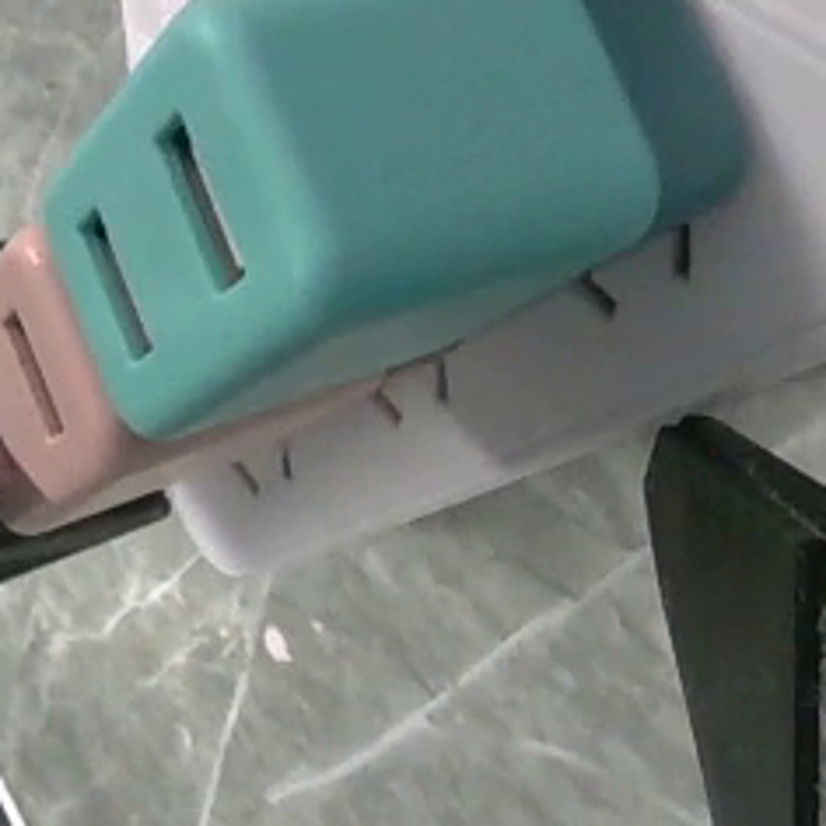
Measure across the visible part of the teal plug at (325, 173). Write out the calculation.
Real span: about 5.9 cm
Edges: (60, 265), (713, 41)
Span in pixels = sqrt((713 - 60)^2 + (265 - 41)^2) = 690 px
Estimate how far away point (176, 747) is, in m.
0.294
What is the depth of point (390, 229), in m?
0.099
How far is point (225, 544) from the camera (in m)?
0.206
